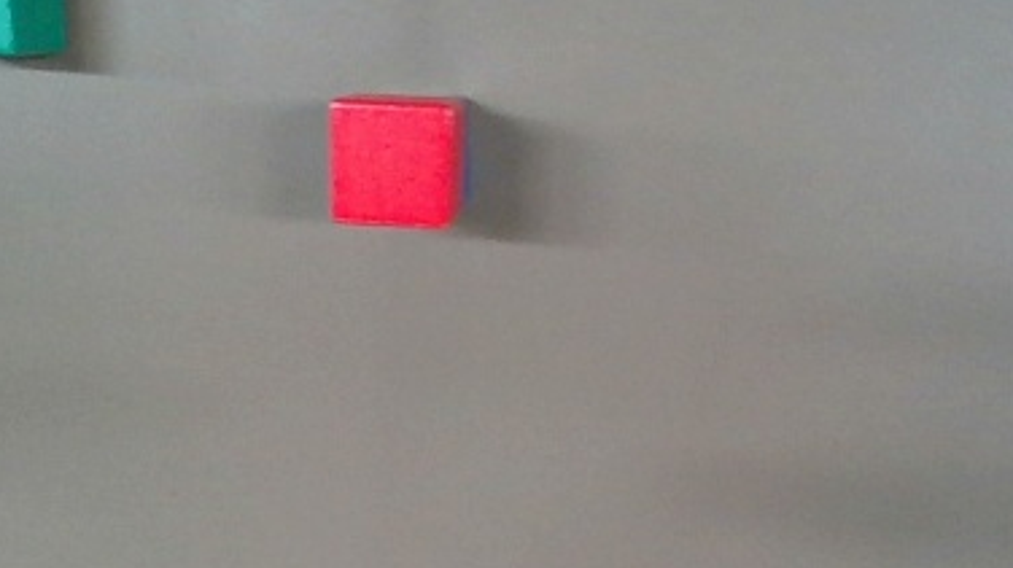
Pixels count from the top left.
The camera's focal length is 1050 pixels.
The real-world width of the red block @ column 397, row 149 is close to 2.3 in.
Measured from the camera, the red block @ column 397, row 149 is 17.3 in away.
